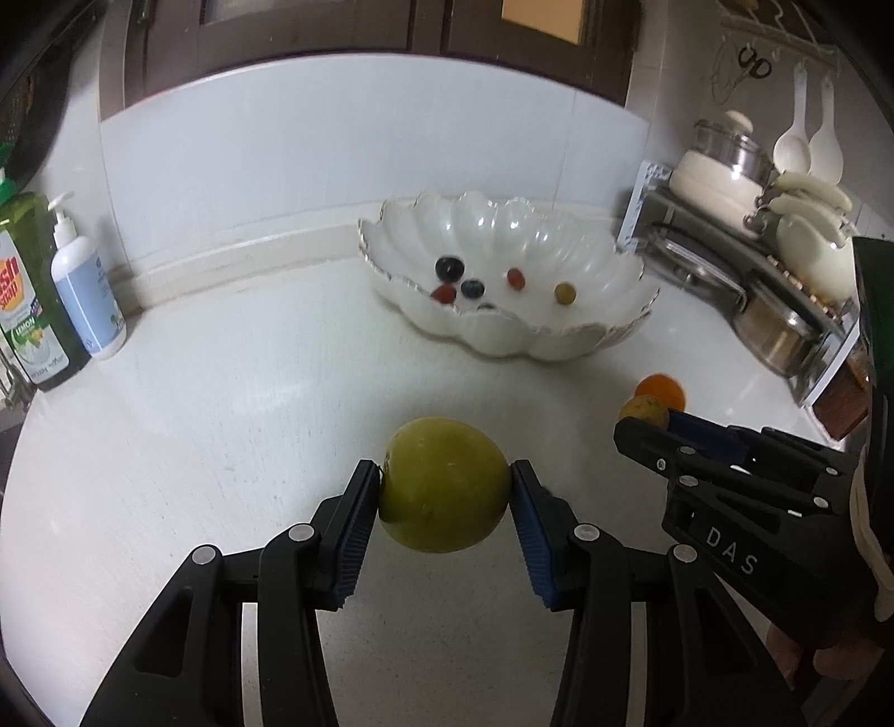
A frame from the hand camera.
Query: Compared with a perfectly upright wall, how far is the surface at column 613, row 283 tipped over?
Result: 39 deg
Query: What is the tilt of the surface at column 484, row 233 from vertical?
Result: 39 deg
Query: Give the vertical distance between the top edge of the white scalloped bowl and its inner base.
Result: 6.1 cm
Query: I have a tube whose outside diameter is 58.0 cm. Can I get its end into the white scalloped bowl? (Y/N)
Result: N
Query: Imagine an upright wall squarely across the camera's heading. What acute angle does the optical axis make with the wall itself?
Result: 47 deg
